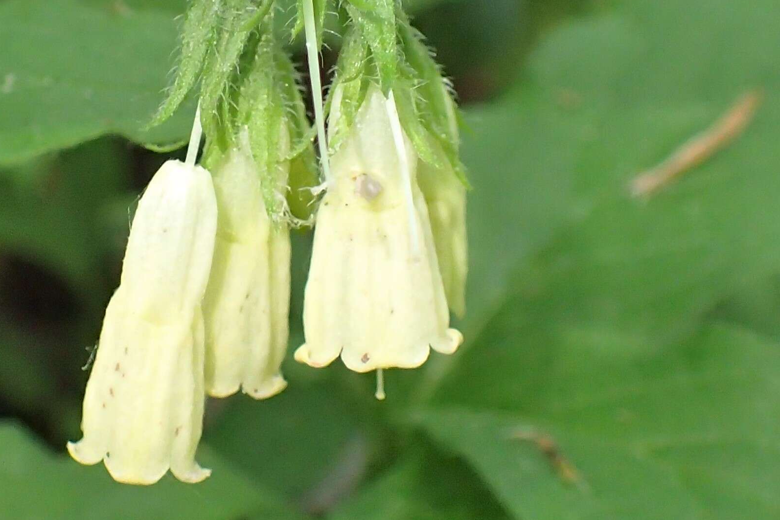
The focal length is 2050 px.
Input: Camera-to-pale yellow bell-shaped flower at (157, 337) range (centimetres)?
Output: around 13.4 cm
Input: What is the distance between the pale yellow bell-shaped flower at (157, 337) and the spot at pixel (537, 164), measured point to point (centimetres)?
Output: around 7.3 cm
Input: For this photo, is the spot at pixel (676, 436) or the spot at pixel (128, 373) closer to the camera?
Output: the spot at pixel (128, 373)
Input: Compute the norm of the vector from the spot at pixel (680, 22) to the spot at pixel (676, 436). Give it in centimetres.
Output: around 6.6 cm
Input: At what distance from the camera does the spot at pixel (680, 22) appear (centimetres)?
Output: around 21.5 cm
